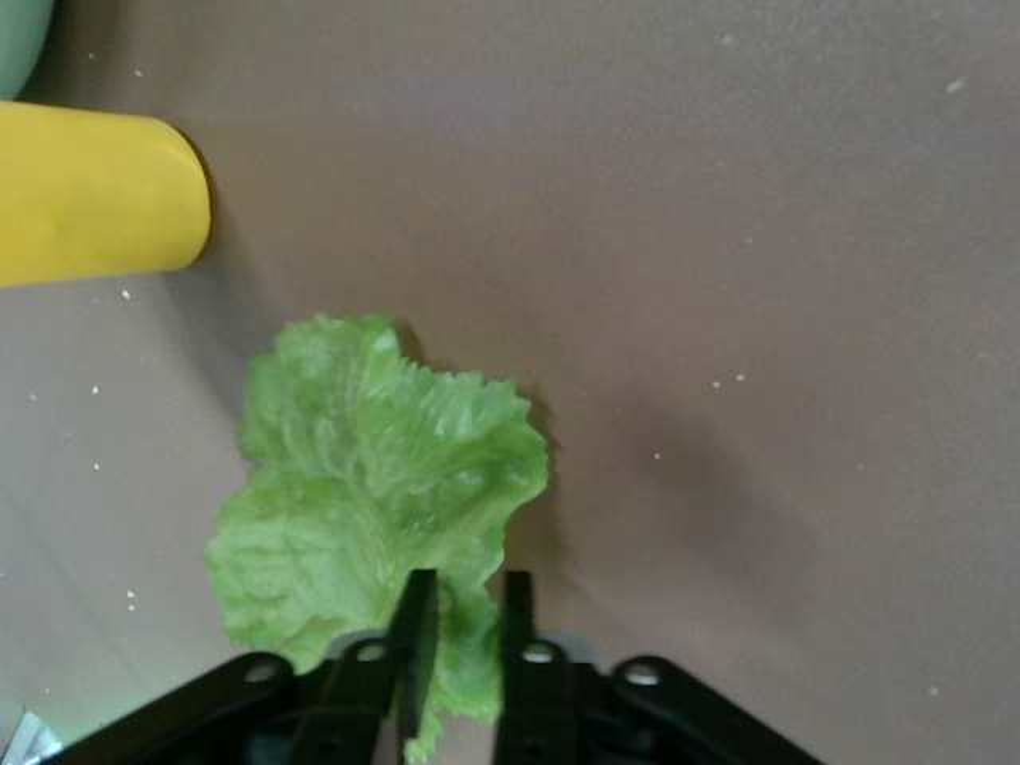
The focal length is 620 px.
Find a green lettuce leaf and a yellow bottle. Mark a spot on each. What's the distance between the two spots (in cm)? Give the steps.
Green lettuce leaf: pixel (399, 466), depth ≈ 14.8 cm
Yellow bottle: pixel (104, 192), depth ≈ 16.3 cm
Gap across the image ≈ 10.9 cm
Depth gap = 16.3 - 14.8 = 1.5 cm
Total distance = √(gap across the image² + depth gap²) = √(10.9² + 1.5²) = 11.0 cm
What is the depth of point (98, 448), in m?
0.28
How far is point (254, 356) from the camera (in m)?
0.20
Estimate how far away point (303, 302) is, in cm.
18.3
